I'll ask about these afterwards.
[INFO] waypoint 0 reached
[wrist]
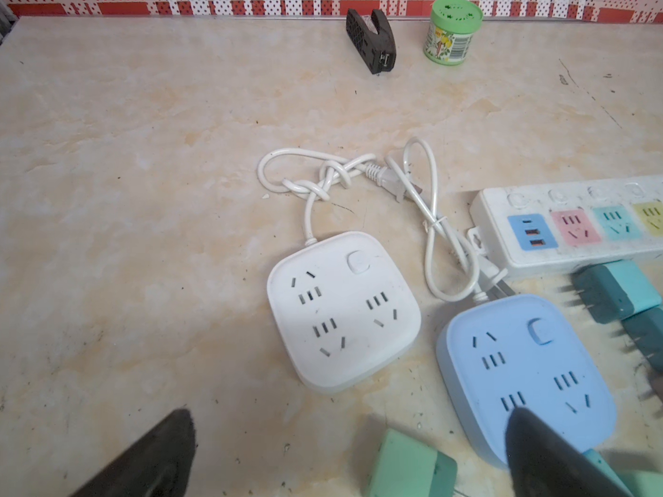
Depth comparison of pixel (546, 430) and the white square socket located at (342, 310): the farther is the white square socket located at (342, 310).
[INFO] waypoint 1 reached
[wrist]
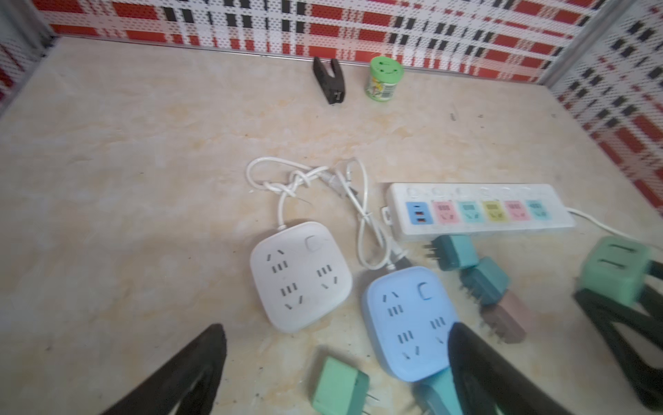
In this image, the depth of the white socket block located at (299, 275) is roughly 0.253 m.
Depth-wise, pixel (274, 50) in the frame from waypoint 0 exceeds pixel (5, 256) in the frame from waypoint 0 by 0.161 m.
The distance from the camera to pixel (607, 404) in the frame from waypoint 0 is 0.200 m.
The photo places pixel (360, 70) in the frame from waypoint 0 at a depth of 0.423 m.
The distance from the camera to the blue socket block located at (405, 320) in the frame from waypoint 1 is 0.250 m.
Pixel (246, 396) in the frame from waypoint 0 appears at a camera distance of 0.228 m.
